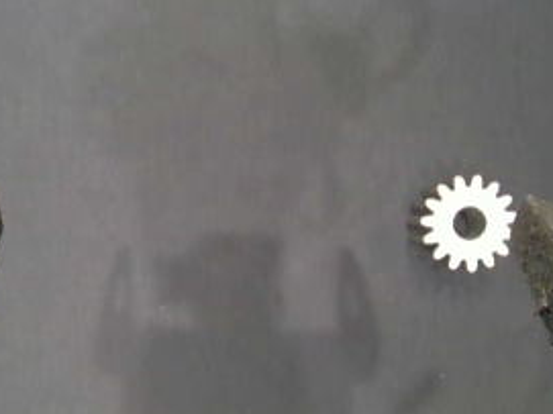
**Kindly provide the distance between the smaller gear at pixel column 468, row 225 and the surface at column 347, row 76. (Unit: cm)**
It's about 9.0 cm.

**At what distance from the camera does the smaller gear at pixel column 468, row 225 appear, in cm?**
I'd estimate 31.8 cm.

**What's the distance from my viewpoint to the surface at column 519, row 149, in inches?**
The depth is 13.1 in.

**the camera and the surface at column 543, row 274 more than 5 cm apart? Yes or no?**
Yes.

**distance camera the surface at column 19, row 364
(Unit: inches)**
I'd say 12.3 in.

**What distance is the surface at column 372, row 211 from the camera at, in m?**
Close to 0.326 m.

